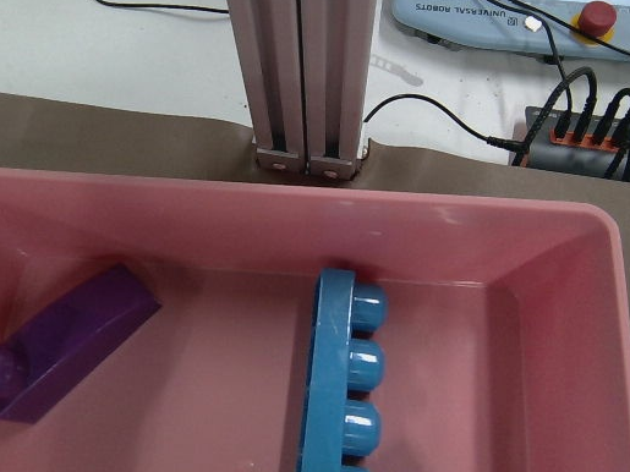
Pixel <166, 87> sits 524mm from the camera.
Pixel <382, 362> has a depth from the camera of 302mm.
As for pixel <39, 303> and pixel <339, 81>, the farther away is pixel <39, 303>.
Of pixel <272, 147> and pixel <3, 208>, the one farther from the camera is pixel <272, 147>.
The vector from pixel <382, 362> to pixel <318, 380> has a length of 37mm.
